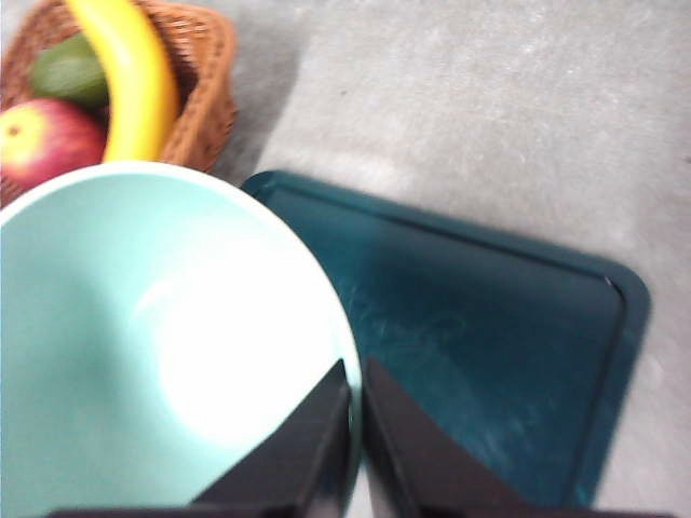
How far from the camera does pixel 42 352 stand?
151 mm

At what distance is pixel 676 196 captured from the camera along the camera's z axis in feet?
0.92

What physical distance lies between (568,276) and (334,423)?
0.23 metres

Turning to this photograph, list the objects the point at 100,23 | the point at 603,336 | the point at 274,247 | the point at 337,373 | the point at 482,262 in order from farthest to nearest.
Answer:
1. the point at 100,23
2. the point at 482,262
3. the point at 603,336
4. the point at 274,247
5. the point at 337,373

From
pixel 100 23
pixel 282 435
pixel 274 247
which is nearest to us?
pixel 282 435

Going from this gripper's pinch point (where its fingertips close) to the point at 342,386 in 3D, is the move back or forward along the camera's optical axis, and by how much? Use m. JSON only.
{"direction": "back", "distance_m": 0.019}

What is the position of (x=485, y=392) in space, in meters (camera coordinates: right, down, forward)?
(0.074, 0.076, 0.274)

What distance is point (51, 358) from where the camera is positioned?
153mm

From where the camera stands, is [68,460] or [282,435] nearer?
[282,435]

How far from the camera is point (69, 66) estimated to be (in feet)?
1.11

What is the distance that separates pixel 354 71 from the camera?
1.182 ft

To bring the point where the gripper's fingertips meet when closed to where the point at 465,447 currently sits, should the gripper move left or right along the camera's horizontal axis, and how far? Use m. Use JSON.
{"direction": "right", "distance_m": 0.060}

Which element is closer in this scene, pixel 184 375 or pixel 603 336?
pixel 184 375

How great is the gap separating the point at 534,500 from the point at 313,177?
0.780 feet

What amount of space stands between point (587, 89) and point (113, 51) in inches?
12.08

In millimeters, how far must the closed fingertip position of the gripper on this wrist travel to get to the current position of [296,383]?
41

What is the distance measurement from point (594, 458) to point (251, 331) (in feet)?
0.64

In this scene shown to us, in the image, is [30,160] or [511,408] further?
[30,160]

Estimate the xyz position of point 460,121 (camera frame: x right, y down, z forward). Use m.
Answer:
(0.071, -0.092, 0.327)

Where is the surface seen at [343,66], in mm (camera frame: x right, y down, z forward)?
(-8, -143, 364)

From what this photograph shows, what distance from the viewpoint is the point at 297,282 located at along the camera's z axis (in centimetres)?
15.1

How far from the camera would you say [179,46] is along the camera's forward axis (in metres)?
0.34

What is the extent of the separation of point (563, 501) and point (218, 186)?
0.24 metres

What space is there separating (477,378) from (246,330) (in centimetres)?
16.0

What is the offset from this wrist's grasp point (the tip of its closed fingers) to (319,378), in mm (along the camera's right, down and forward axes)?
(-12, 7, 26)

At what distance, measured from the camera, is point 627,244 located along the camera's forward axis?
0.915 feet

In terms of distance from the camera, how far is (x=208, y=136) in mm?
338
